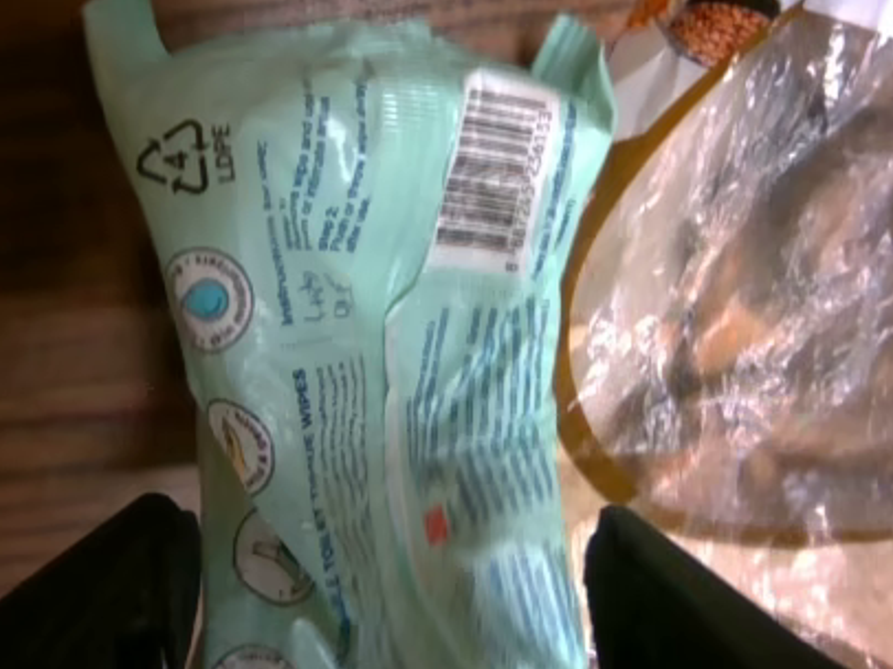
> If this photo were rotated a quarter turn counterclockwise, would the pale green packet near (364, 168) end up above or below the barcode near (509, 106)?
below
> Which sits closer to the frame's left border: the pale green packet near (364, 168) or the barcode?
the pale green packet
